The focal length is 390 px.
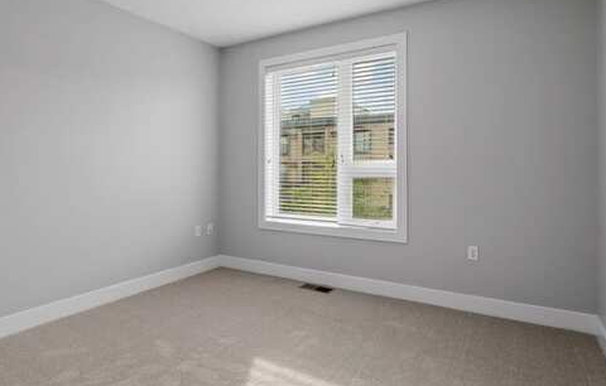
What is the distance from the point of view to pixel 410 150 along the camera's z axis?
3.55 metres

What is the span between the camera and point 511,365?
2499 millimetres

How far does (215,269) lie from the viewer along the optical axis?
4.54m

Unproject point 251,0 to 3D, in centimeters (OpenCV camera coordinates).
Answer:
(-44, -166, 325)

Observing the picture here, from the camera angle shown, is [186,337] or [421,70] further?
[421,70]

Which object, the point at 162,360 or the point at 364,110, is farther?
the point at 364,110

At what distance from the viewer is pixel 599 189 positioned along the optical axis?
289cm

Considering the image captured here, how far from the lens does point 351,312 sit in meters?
3.30

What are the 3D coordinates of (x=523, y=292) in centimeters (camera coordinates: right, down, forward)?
(165, 74, 320)

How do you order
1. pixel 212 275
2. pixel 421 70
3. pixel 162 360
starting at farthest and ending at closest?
pixel 212 275
pixel 421 70
pixel 162 360

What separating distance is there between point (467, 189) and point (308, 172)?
158 centimetres

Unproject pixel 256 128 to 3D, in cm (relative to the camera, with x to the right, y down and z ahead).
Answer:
(-53, -75, 441)

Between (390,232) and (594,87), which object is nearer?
(594,87)

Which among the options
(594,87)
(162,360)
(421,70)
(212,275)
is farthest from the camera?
(212,275)

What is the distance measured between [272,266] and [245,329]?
4.80 feet

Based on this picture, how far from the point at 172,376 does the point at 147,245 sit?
5.91ft

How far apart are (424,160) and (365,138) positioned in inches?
24.7

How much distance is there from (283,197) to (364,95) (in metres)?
1.43

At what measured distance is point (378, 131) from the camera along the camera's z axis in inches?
149

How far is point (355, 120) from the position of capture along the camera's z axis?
3903 millimetres

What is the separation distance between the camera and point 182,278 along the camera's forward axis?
4.14 metres

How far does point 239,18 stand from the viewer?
11.9ft

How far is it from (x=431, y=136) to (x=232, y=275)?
246 cm
